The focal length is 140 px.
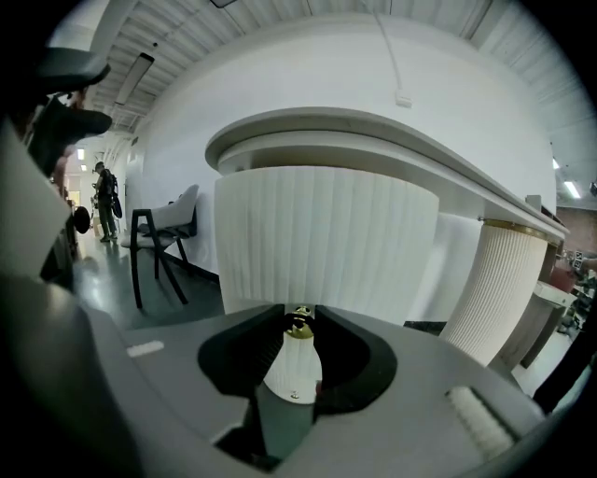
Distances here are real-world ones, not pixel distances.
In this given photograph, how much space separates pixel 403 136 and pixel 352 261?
12.0cm

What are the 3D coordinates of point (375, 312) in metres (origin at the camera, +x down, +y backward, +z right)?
(0.067, -0.108, 0.066)

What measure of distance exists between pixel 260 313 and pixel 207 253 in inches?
45.49

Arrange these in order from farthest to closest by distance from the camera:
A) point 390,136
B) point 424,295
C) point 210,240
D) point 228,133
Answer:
point 210,240, point 424,295, point 228,133, point 390,136

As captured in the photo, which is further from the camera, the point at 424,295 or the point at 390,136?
the point at 424,295

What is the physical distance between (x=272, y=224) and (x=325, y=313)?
0.07 m

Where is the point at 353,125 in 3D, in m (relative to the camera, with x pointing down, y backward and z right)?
(-0.092, -0.094, 0.043)

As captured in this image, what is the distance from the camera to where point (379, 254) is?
100mm

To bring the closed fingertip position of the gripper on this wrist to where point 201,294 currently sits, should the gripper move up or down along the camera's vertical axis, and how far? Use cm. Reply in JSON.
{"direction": "down", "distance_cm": 35.9}

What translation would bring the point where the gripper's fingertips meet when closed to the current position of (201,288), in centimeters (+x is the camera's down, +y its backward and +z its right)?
(33.8, -78.6, -74.3)

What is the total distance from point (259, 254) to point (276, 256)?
0.045 feet

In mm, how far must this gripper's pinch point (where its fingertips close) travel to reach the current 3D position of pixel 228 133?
176

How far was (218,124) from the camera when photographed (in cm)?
76.9

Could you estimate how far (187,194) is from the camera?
2.295 feet

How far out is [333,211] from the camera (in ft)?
0.31

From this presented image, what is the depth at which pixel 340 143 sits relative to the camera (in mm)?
117

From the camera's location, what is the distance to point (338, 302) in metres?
0.10

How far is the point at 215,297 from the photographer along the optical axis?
836 mm

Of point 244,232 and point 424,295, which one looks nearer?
point 244,232

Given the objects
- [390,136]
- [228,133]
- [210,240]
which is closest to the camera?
[390,136]

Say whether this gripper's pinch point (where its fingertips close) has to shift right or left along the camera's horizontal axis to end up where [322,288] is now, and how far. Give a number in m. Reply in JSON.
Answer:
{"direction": "right", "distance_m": 0.023}

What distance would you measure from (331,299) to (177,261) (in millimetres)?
1669

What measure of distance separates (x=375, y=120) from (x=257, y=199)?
113mm

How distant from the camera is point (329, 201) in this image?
0.10m

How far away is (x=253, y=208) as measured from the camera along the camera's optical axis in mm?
101

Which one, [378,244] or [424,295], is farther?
[424,295]

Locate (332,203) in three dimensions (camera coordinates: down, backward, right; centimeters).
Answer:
(-2.4, -9.5, 2.2)
